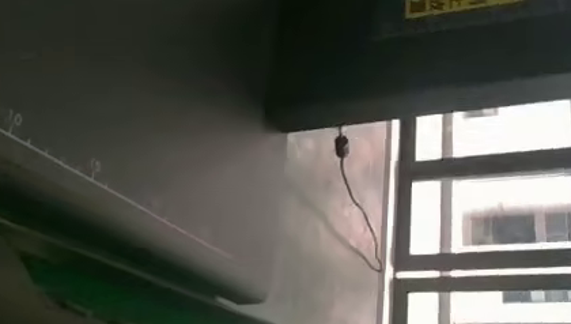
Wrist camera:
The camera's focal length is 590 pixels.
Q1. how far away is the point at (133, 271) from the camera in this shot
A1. Looks like 367 mm.

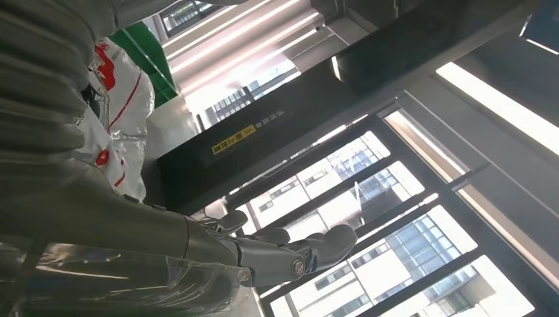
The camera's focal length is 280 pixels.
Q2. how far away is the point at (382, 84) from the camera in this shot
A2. Looks like 469 mm.

